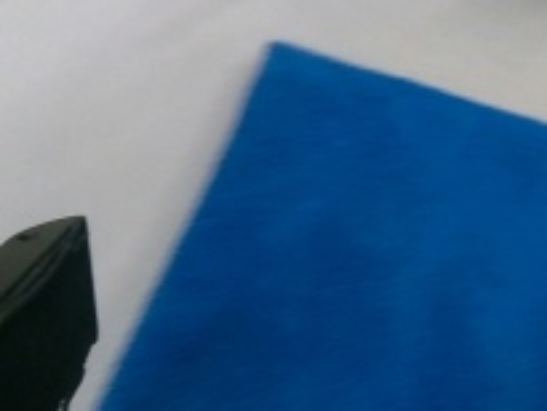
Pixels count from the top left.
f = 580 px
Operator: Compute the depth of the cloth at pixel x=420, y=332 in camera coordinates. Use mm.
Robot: ~162 mm
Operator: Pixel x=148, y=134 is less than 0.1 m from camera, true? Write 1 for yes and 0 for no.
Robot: 0
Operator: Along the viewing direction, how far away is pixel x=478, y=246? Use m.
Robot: ~0.179 m
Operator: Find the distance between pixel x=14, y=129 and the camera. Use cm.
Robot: ~19.7 cm
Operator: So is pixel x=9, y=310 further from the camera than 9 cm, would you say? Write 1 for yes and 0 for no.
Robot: 0
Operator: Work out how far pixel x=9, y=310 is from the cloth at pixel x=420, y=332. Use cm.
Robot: ~12.0 cm
